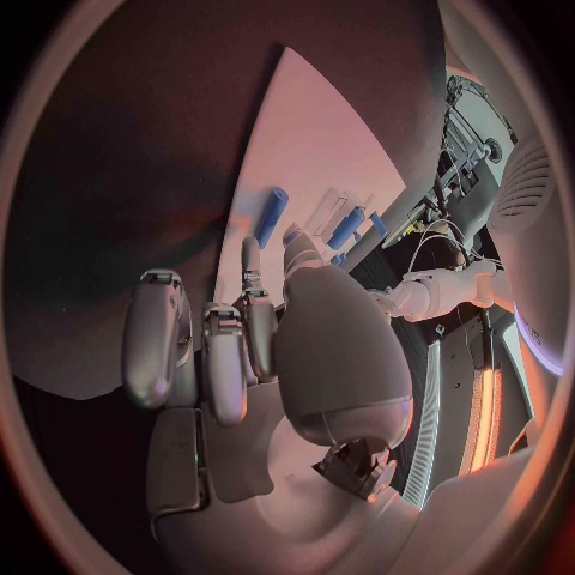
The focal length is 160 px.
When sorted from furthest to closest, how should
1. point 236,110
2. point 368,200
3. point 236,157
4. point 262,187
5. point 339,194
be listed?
point 368,200
point 339,194
point 262,187
point 236,157
point 236,110

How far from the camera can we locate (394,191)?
265mm

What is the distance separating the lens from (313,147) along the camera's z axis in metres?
0.11

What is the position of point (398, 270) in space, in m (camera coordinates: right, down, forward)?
(1.706, -0.199, 2.031)

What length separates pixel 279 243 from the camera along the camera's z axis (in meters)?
0.20

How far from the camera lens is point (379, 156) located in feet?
0.50

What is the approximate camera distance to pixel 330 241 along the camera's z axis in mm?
221

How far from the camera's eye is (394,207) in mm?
372

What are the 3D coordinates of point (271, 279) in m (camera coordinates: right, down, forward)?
(-0.019, -0.010, 0.268)

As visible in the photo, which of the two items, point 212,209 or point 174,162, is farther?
point 212,209

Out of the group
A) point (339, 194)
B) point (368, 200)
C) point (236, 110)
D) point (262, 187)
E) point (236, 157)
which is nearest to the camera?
point (236, 110)

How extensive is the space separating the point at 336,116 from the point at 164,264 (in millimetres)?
162

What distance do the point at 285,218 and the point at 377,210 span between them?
24.1 cm

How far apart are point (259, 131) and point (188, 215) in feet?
0.21

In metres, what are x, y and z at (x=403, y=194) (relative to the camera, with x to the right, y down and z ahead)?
(0.316, -0.195, 0.330)

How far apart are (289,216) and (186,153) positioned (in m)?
0.11

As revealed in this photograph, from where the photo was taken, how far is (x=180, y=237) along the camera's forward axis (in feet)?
0.35

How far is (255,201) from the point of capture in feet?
0.40

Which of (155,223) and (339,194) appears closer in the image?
(155,223)

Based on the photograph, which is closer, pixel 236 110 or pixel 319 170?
pixel 236 110

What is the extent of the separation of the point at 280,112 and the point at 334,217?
134 mm

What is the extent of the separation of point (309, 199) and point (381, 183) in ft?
0.50

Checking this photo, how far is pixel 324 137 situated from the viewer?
102mm
